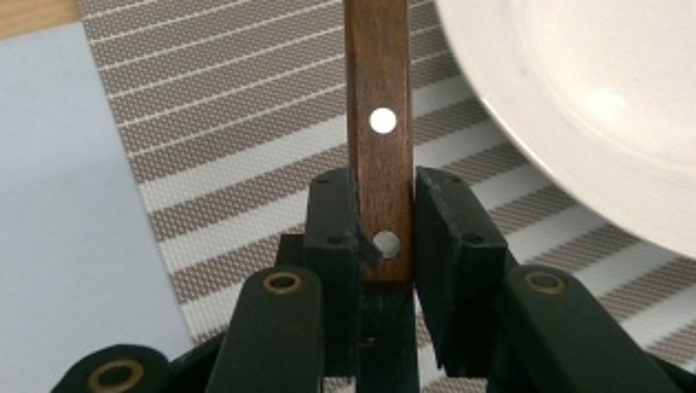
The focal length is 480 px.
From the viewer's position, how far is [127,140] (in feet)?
0.565

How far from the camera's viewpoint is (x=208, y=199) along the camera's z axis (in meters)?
0.169

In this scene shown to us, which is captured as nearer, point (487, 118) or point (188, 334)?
point (188, 334)

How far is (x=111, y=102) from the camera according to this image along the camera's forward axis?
0.578ft

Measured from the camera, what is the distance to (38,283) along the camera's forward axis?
6.02 inches

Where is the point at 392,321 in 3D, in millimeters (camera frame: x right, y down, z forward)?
(9, 25, 97)

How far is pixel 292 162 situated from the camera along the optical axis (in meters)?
0.178

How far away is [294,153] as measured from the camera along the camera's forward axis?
0.587 ft

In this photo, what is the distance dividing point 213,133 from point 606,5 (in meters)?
0.178

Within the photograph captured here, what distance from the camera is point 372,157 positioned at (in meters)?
0.092

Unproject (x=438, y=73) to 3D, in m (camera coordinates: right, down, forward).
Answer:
(0.037, -0.050, 0.199)

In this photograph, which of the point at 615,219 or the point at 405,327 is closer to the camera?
the point at 405,327

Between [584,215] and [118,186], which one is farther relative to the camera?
[584,215]

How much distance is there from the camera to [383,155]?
0.303ft

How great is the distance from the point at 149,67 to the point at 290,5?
0.206 feet

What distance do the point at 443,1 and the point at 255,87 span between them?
7.6 centimetres

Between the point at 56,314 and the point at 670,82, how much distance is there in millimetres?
251

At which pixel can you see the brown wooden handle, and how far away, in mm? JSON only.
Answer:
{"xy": [376, 71], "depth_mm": 92}
